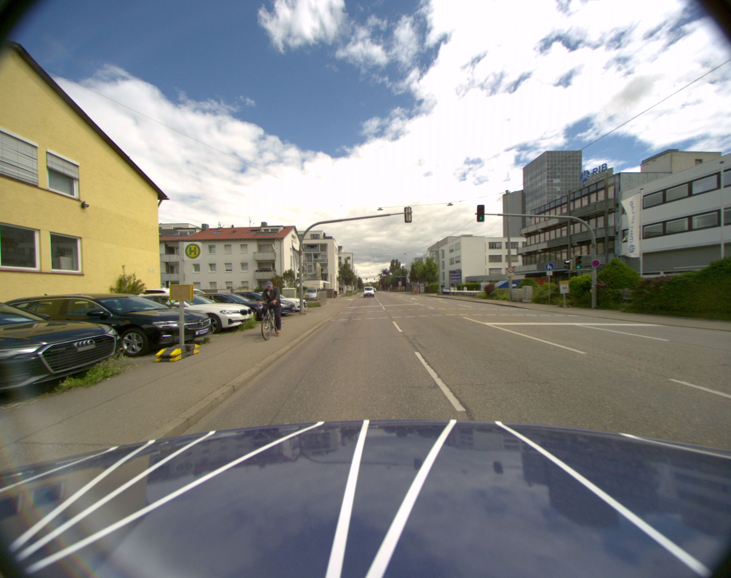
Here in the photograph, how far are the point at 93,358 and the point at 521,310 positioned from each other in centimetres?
2127

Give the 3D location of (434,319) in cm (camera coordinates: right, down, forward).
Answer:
(344, 141, 1313)

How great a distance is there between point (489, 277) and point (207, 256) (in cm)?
5921

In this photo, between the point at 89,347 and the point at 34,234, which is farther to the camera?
the point at 34,234

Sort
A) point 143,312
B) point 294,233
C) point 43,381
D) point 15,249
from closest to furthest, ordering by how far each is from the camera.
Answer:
point 43,381 < point 143,312 < point 15,249 < point 294,233

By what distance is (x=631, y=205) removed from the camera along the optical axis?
16.6 m

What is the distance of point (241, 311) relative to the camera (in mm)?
9231

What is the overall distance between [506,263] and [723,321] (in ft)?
223

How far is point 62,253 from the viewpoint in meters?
11.7

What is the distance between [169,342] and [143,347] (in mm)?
487

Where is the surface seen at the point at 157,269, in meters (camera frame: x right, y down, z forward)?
(-13.22, -1.39, 16.18)

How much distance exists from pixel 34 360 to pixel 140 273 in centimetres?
1437

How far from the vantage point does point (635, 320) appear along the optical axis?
11.8m

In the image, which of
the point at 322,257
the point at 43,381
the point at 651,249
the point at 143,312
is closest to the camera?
the point at 43,381

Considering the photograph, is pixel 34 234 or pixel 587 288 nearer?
pixel 34 234

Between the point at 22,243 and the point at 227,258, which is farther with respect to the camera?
the point at 227,258

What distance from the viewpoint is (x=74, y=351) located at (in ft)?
13.0

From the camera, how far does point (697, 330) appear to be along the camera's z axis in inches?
366

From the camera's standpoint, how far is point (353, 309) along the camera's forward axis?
21490 mm

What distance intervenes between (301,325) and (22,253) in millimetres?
12988

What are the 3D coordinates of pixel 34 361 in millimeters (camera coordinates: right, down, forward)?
(-4549, 957, 3512)

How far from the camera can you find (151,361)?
599cm

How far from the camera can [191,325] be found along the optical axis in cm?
644
